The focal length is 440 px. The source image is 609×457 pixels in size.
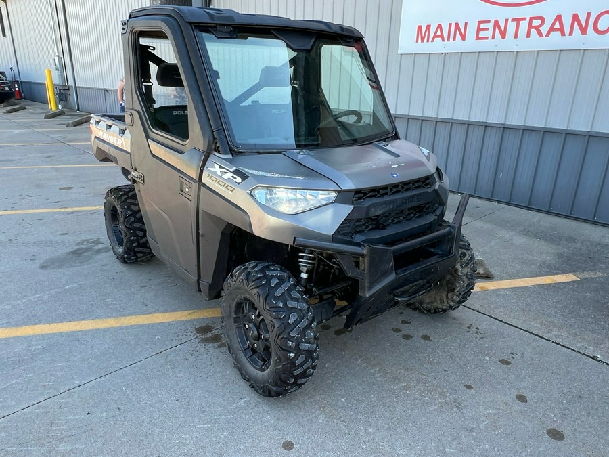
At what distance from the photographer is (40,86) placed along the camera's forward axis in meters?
22.1

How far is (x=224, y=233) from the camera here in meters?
2.86

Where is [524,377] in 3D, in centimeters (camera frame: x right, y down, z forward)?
(152, 102, 302)

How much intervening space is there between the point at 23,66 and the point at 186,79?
26270mm

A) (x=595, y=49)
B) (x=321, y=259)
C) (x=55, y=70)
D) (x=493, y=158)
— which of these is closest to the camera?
(x=321, y=259)

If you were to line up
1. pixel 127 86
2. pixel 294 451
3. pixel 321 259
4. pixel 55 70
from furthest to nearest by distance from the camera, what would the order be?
pixel 55 70 > pixel 127 86 > pixel 321 259 > pixel 294 451

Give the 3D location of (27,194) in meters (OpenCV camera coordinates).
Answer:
(-4.46, -0.54, 7.07)

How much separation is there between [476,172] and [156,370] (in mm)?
5851

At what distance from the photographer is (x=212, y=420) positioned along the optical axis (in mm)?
2607

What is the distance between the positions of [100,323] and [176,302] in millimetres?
640

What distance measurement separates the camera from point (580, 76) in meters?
5.70

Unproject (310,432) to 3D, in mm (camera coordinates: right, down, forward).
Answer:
(37, 1178, 2533)

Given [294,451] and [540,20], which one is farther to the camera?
[540,20]

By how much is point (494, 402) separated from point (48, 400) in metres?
2.80

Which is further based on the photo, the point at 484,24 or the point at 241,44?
the point at 484,24

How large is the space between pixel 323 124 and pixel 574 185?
15.3ft

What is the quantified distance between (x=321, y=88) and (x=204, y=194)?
1.21 meters

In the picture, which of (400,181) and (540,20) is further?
(540,20)

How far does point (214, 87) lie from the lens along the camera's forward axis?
9.07ft

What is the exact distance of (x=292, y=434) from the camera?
8.26 ft

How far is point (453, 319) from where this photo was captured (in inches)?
147

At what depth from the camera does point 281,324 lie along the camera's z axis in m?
2.45

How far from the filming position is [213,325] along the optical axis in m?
3.58
